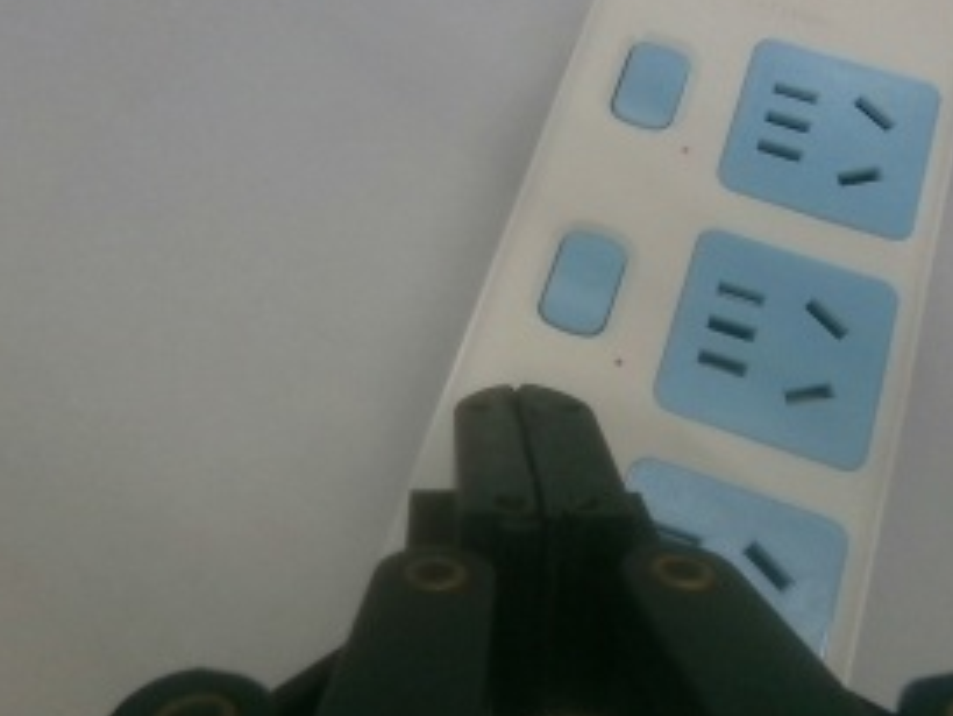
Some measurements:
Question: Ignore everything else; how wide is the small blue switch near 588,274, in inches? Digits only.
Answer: 0.4

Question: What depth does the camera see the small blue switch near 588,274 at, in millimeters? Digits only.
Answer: 127

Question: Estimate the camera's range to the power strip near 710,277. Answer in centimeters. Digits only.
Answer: 12.7

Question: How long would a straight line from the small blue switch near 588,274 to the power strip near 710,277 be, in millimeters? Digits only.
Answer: 20

